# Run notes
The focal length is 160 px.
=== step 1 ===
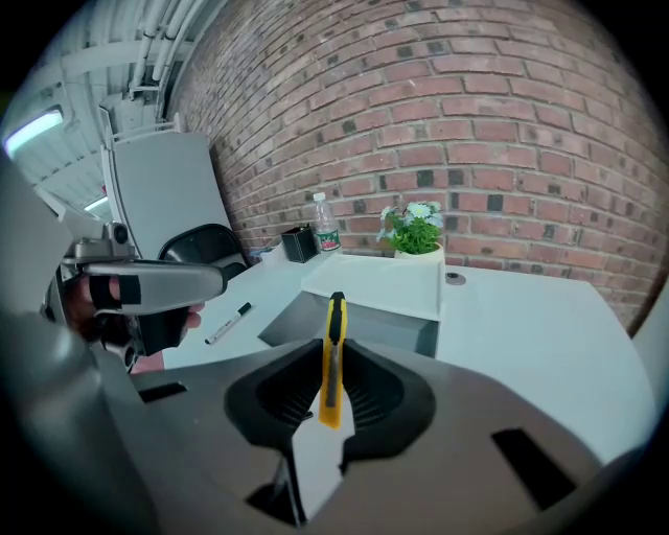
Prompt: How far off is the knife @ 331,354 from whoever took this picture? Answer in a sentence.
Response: The knife @ 331,354 appears at a camera distance of 99 mm.

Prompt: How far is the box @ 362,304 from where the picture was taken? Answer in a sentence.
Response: From the lens, the box @ 362,304 is about 232 mm away.

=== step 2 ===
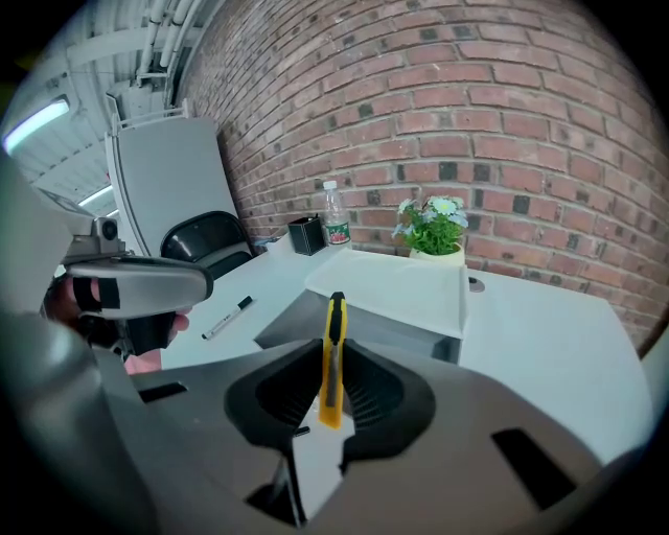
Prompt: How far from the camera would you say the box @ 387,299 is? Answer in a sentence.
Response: Relative to the camera, the box @ 387,299 sits at a depth of 206 mm.

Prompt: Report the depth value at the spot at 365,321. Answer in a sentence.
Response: The distance between the lens and the spot at 365,321 is 249 mm.

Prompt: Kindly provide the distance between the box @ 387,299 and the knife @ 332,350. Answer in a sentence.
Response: Taking depth into account, the box @ 387,299 and the knife @ 332,350 are 129 mm apart.

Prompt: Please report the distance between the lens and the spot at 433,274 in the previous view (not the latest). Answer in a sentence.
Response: The spot at 433,274 in the previous view (not the latest) appears at a camera distance of 246 mm.

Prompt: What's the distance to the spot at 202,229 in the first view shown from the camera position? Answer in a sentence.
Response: In camera coordinates, the spot at 202,229 in the first view shown has a depth of 635 mm.

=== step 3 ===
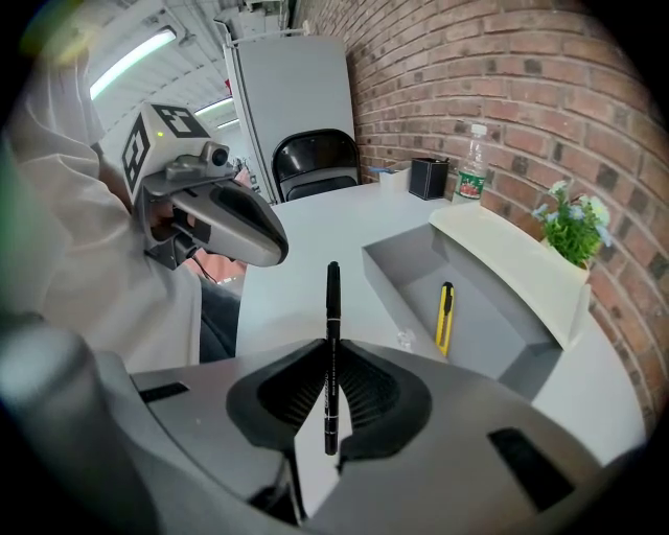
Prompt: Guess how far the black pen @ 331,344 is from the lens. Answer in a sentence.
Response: The distance between the camera and the black pen @ 331,344 comes out to 107 mm.

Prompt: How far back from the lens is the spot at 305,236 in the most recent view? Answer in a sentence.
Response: The spot at 305,236 in the most recent view sits 358 mm from the camera.

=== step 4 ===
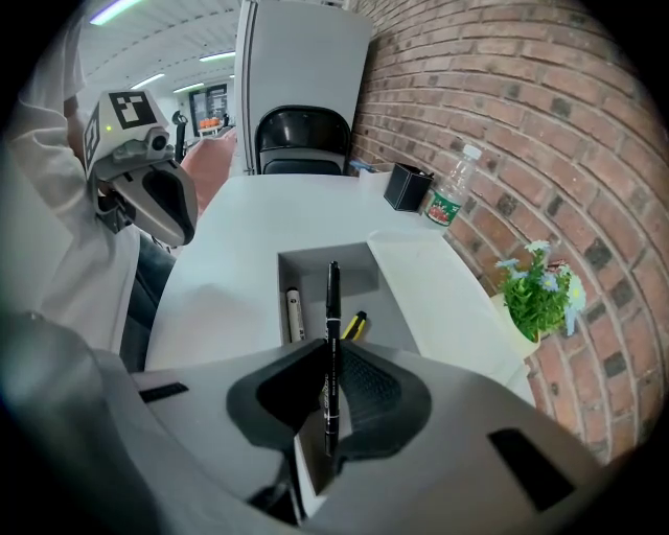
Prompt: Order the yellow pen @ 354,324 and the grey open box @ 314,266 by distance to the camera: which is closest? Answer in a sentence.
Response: Comparing how far the yellow pen @ 354,324 and the grey open box @ 314,266 are from the camera, the nearer is the yellow pen.

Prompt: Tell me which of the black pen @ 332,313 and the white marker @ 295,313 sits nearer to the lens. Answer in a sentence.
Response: Comparing how far the black pen @ 332,313 and the white marker @ 295,313 are from the camera, the nearer is the black pen.

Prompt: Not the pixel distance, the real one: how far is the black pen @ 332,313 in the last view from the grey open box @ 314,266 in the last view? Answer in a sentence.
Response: The 3D distance between the black pen @ 332,313 in the last view and the grey open box @ 314,266 in the last view comes to 110 mm.

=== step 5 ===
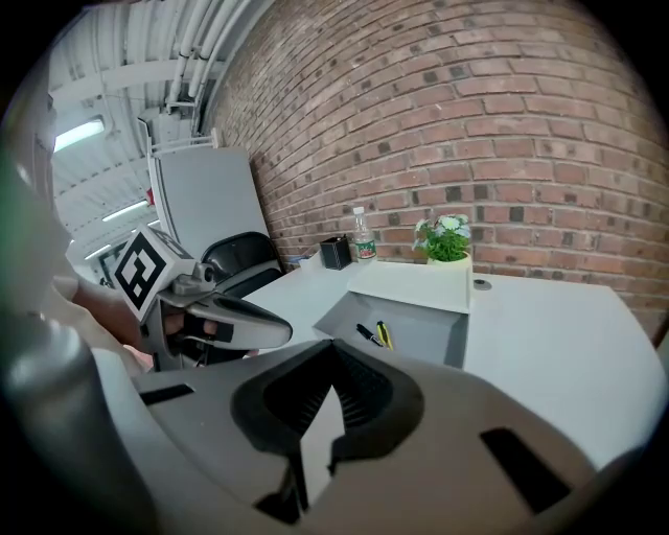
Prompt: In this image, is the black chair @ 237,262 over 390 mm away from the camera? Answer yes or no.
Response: yes

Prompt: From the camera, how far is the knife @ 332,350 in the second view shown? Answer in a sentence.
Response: The distance between the lens and the knife @ 332,350 in the second view shown is 100 mm.

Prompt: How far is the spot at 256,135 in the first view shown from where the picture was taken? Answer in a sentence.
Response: From the lens, the spot at 256,135 in the first view shown is about 516 mm away.

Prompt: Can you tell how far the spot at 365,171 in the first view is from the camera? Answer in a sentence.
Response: The distance from the camera to the spot at 365,171 in the first view is 408 mm.

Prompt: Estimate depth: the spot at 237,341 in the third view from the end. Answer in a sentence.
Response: From the lens, the spot at 237,341 in the third view from the end is about 182 mm away.

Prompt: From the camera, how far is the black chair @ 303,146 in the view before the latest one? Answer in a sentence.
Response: The scene depth at the black chair @ 303,146 in the view before the latest one is 618 mm.

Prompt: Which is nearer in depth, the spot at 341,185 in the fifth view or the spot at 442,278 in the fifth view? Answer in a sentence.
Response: Checking the spot at 341,185 in the fifth view against the spot at 442,278 in the fifth view, the one with less depth is the spot at 442,278 in the fifth view.

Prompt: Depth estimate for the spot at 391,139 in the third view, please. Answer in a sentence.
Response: Measured from the camera, the spot at 391,139 in the third view is 571 mm away.

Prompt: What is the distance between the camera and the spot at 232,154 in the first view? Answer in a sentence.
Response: The camera is separated from the spot at 232,154 in the first view by 640 mm.

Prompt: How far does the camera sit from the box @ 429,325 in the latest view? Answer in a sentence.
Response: The box @ 429,325 in the latest view is at a depth of 261 mm.

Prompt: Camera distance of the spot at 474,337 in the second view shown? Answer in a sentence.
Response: The spot at 474,337 in the second view shown lies at roughly 185 mm from the camera.

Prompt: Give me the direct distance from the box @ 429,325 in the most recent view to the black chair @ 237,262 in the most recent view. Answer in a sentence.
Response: distance from the box @ 429,325 in the most recent view to the black chair @ 237,262 in the most recent view is roughly 854 mm

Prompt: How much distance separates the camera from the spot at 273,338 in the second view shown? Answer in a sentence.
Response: The distance between the lens and the spot at 273,338 in the second view shown is 216 mm.

